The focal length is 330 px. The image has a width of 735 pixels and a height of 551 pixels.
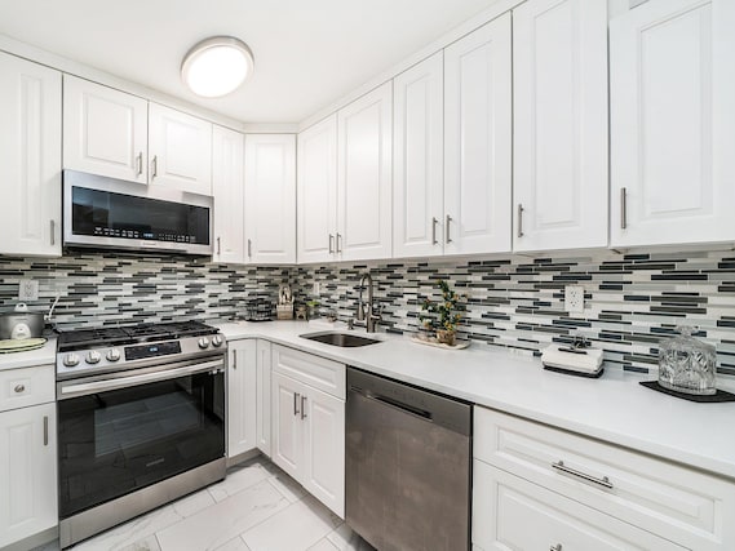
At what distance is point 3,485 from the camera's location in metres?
1.38

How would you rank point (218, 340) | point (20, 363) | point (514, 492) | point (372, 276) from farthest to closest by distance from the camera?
point (372, 276) > point (218, 340) > point (20, 363) > point (514, 492)

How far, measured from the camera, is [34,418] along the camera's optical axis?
1438 millimetres

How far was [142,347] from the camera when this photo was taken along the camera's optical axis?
1720mm

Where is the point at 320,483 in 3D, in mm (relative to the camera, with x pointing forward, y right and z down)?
(1715, -245, 1091)

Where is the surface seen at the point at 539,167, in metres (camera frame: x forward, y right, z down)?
(1.30, 0.67, -0.43)

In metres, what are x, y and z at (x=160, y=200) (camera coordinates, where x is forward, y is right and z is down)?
(2.06, -1.32, -0.48)

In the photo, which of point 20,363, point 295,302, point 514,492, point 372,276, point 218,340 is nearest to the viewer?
point 514,492

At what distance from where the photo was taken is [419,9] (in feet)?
4.73

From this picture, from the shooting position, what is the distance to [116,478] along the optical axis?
5.36 feet

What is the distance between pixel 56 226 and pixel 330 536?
84.7 inches

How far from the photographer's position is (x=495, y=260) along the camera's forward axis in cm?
176

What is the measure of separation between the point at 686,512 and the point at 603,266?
0.92m

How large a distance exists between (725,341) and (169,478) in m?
2.60

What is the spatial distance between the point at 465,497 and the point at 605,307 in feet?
3.18

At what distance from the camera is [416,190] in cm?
171

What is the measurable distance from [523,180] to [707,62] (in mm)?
564

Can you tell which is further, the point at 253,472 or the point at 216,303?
the point at 216,303

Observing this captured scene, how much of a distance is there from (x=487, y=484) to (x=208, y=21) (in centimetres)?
222

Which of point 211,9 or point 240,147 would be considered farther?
point 240,147

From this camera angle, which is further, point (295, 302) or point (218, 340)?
point (295, 302)

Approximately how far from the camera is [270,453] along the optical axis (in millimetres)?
2106

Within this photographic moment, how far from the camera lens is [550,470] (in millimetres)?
962
